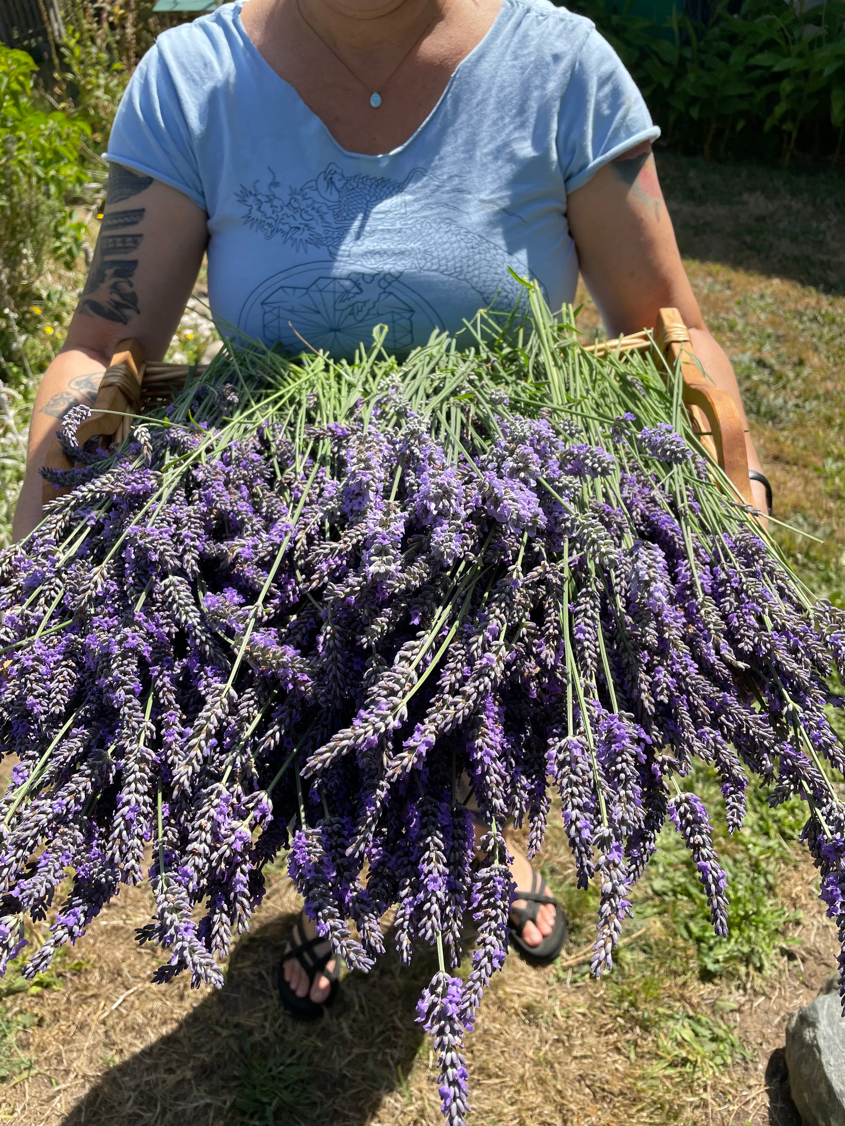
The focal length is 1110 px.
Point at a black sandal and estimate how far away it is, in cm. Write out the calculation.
Position in the image: (311, 970)
Endpoints: (301, 916), (308, 1019)
Size in pixels = √((308 − 301)² + (1019 − 916)²) = 103 px
Physical size ≈ 16.0 cm
Depth = focal length × physical size ÷ size in pixels = 1110 × 16.0 ÷ 103 = 172.4 cm
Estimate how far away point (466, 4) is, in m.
1.382
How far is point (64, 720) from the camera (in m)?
1.046
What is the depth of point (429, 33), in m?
1.364
